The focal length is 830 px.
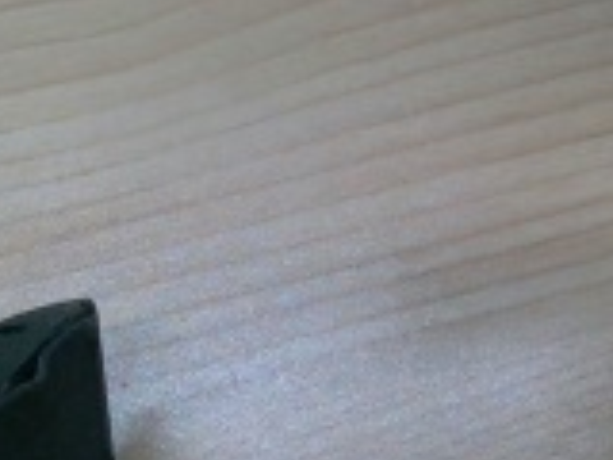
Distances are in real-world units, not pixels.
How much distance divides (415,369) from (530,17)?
0.219ft

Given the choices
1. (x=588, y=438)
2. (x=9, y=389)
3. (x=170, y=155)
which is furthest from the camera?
(x=170, y=155)

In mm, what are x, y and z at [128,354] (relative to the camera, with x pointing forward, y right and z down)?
(110, -23, 17)

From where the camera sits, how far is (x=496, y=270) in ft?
0.374

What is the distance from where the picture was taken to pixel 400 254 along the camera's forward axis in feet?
0.381

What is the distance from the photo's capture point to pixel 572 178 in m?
0.121

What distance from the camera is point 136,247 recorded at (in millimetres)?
119

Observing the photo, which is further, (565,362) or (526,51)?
(526,51)

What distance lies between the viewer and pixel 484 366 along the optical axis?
0.106m

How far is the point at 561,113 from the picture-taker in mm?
128

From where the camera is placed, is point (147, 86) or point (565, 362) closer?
point (565, 362)

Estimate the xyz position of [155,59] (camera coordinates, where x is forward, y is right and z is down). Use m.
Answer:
(0.138, -0.024, -0.027)

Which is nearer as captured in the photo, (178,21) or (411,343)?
(411,343)

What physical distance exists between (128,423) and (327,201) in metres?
0.042

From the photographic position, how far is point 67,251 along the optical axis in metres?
0.119

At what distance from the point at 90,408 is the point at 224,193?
0.151 feet

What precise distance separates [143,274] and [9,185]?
0.086 ft

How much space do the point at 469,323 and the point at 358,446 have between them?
2.3 cm

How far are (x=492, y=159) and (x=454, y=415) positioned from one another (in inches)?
1.62

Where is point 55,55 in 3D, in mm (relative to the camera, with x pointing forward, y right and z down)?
(139, -40, -28)

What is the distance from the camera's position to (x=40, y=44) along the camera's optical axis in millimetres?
141

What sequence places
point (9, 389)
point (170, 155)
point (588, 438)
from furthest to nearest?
1. point (170, 155)
2. point (588, 438)
3. point (9, 389)

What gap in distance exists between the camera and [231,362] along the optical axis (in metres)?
0.109
